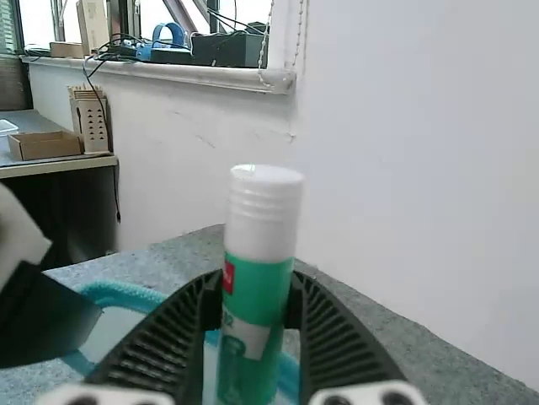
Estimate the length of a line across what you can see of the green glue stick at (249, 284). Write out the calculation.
Physical size ≈ 2.0 cm
Endpoints: (223, 282), (288, 289)
Apparent size = sqrt((288 - 223)^2 + (289 - 282)^2) = 65 px
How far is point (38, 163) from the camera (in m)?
1.028
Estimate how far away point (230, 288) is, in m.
0.112
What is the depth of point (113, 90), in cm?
102.8
